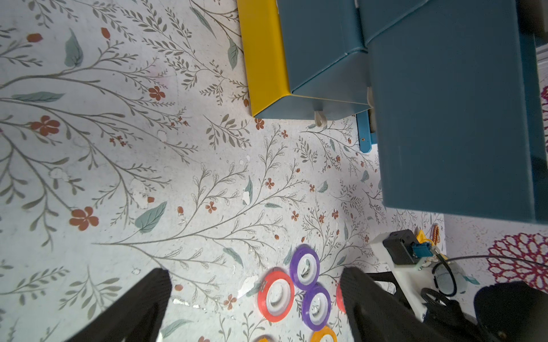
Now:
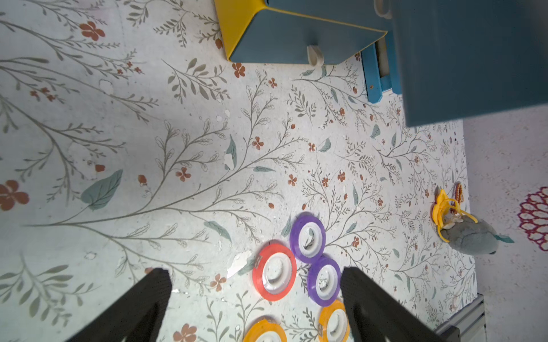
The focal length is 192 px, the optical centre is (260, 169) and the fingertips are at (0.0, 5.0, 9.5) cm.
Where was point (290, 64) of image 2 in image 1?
[299, 120]
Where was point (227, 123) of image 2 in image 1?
[247, 166]
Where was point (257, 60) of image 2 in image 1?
[274, 117]
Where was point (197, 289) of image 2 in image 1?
[213, 306]
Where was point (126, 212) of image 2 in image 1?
[166, 236]
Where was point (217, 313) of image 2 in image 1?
[227, 329]
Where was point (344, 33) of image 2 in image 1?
[344, 105]
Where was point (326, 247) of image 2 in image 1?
[319, 276]
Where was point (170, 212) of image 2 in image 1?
[198, 238]
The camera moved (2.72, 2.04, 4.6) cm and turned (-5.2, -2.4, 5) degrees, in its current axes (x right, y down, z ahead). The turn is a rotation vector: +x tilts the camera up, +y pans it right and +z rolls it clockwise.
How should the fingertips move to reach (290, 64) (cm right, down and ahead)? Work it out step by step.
Same point in image 1: (299, 120)
Lens distortion: small, but non-square pixels can throw off triangulation
Estimated depth ~ 25.0 cm
Right of the camera ~ 3.8 cm
Down from the camera ~ -12.9 cm
Offset = (right, down, depth) - fingertips = (3.8, -12.9, 25.0) - (0.0, 5.0, 9.5) = (3.8, -17.9, 15.5) cm
Would the fingertips close on that exact spot? no
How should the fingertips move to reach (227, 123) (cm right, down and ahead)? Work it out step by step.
Same point in image 1: (247, 166)
Lens distortion: small
Without the rotation = (247, 166) rotated by (5.2, 2.4, -5) degrees = (254, 149)
Shift in x = 254 - 227 = 27 px
Pixels from centre = 254 - 260 = -6 px
Depth = (focal length * move right - pixels from centre * move ahead) / shift = (192 * 2.72 - (-6) * 4.6) / 27 = (522.24 - (-27.6)) / 27 = 549.84 / 27 = 20.4 cm
Right of the camera ~ -3.5 cm
Down from the camera ~ -4.6 cm
Offset = (right, down, depth) - fingertips = (-3.5, -4.6, 20.4) - (0.0, 5.0, 9.5) = (-3.5, -9.6, 10.9) cm
Would the fingertips close on that exact spot? no
